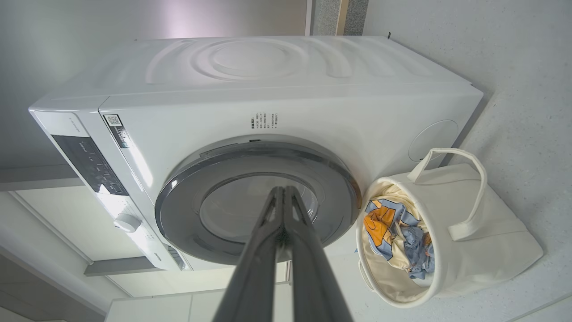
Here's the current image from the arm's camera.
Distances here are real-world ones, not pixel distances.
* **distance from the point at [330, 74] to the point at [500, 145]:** 37cm
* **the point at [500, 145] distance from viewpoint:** 43cm
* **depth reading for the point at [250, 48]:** 60cm
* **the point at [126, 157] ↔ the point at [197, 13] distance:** 96cm
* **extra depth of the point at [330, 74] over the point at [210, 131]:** 7cm
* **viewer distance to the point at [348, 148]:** 47cm
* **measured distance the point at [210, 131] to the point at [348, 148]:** 28cm
